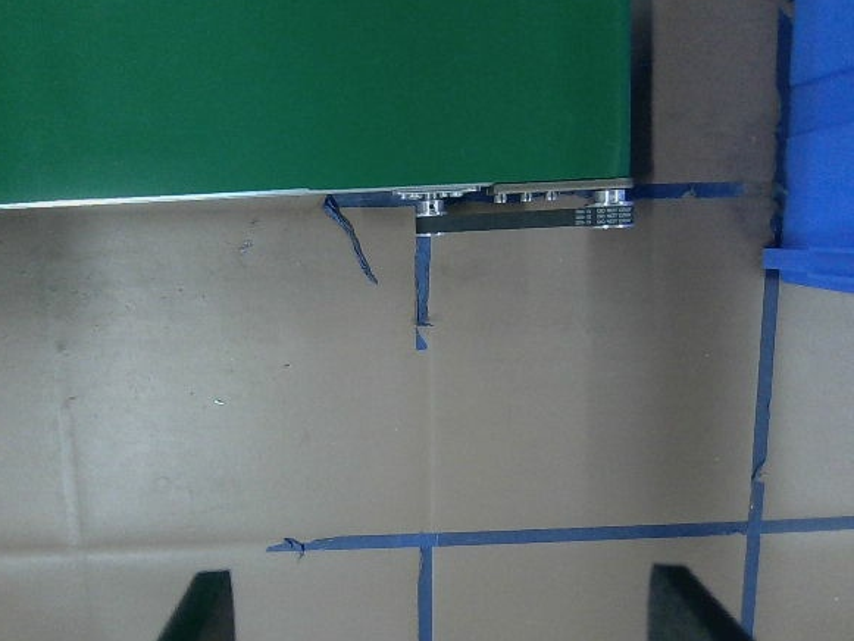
the blue bin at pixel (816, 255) distance along gripper axis: 26cm
the blue bin lateral side relative to the gripper: right
Cam view up-or-down from the tool axis for the blue bin: up
